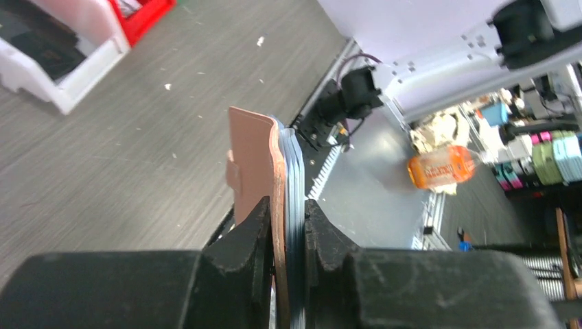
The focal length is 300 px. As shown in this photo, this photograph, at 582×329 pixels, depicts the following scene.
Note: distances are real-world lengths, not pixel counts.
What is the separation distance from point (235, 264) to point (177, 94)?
43.0 cm

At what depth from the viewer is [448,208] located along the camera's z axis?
3048 millimetres

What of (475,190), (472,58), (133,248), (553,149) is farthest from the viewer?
(553,149)

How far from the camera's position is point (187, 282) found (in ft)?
0.111

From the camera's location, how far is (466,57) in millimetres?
467

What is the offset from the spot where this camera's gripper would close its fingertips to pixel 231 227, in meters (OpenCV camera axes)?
(-0.088, 0.076, 0.303)

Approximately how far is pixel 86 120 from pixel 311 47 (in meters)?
0.504

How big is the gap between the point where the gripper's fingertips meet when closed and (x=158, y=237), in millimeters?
295

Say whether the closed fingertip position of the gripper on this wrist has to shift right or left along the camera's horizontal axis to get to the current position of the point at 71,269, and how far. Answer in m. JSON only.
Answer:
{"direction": "left", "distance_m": 0.022}

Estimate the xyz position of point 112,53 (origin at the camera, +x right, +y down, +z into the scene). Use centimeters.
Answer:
(-21.9, -13.9, 36.0)

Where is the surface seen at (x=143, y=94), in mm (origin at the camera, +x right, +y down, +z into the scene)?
(-205, -101, 412)

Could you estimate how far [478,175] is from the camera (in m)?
3.909

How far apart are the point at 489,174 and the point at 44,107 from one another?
502.7 cm

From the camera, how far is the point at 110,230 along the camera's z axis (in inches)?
13.65

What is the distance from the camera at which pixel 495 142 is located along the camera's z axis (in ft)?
4.365

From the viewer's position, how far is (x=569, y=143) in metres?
3.889

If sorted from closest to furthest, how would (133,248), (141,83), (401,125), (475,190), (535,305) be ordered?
(535,305), (133,248), (141,83), (401,125), (475,190)

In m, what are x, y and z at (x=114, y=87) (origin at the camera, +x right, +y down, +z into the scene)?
(-0.232, -0.105, 0.389)

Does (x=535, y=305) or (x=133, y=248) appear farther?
(x=133, y=248)

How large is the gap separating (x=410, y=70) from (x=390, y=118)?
1.225ft

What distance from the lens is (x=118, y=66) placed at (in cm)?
39.7

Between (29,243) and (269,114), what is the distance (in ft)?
1.269

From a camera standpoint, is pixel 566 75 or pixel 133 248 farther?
pixel 566 75

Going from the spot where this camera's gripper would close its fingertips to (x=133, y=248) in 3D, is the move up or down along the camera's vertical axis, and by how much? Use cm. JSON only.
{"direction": "down", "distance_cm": 8.2}

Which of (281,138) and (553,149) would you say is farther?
(553,149)

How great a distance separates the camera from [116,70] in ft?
1.294

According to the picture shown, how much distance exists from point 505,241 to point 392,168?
427.3 cm
